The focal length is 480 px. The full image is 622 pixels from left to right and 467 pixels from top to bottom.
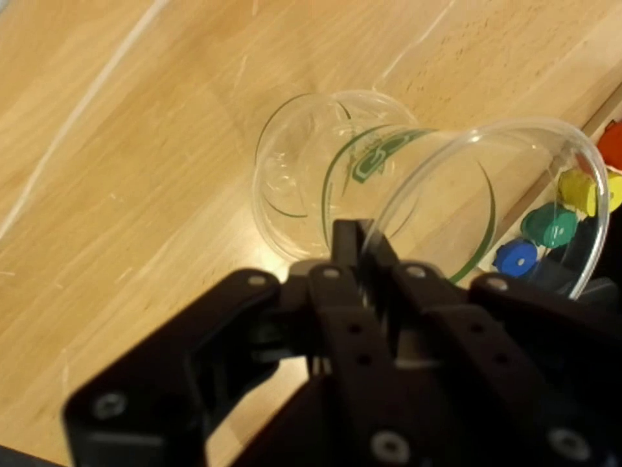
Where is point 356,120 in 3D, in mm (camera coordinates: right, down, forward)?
(31, -78, 334)

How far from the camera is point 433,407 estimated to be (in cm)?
8.5

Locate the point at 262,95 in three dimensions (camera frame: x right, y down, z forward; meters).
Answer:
(-0.032, -0.091, 0.310)

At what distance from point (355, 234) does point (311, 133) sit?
0.599 ft

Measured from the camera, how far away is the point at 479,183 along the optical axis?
1.327 ft

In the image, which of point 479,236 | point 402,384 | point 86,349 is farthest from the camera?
point 479,236

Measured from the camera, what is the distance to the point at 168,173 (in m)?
0.31

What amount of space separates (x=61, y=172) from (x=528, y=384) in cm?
29.3

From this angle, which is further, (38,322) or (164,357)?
(38,322)

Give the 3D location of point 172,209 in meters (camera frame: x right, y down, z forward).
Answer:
(-0.097, -0.017, 0.326)

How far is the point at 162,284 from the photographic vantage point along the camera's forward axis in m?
0.35

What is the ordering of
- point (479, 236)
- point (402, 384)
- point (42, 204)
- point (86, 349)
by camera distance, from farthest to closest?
1. point (479, 236)
2. point (86, 349)
3. point (42, 204)
4. point (402, 384)

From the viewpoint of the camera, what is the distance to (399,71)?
33.3cm

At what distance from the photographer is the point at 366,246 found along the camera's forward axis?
15.3cm

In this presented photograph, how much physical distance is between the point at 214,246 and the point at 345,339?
268 mm

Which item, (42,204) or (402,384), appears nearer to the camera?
(402,384)

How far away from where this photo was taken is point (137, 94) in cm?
28.6

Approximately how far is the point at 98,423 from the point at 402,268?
0.09 metres

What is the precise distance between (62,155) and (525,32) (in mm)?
327

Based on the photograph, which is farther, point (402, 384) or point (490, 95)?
point (490, 95)

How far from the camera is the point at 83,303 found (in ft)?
1.10

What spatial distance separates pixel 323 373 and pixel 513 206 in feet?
1.24

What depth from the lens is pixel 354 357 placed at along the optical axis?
0.09 metres
